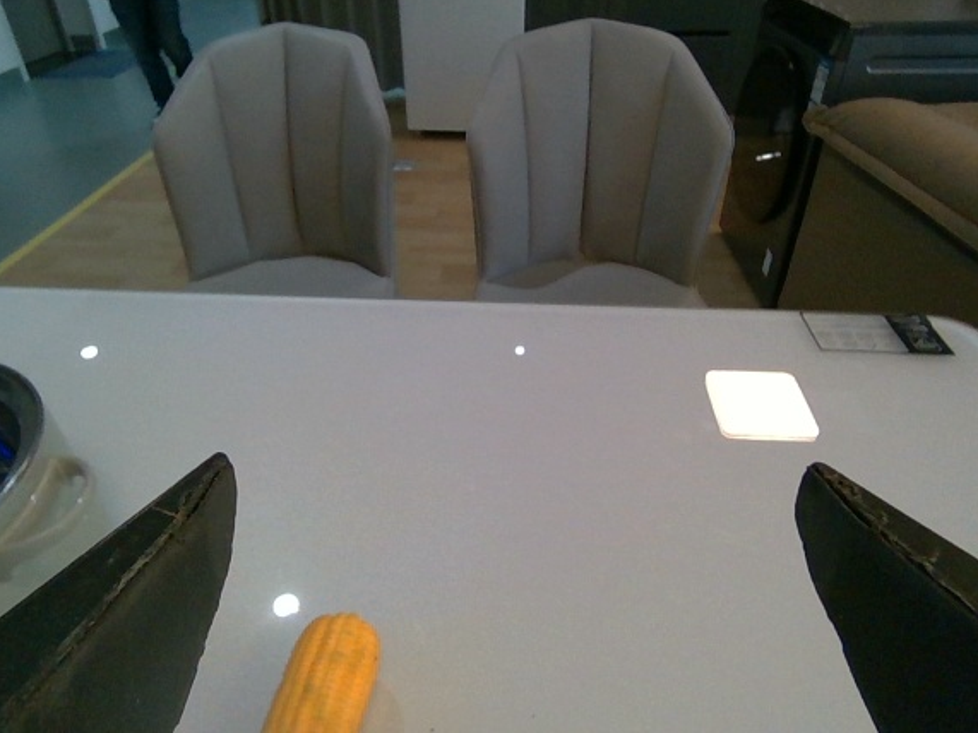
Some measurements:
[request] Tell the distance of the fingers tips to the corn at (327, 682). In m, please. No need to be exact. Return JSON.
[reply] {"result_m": 0.33}
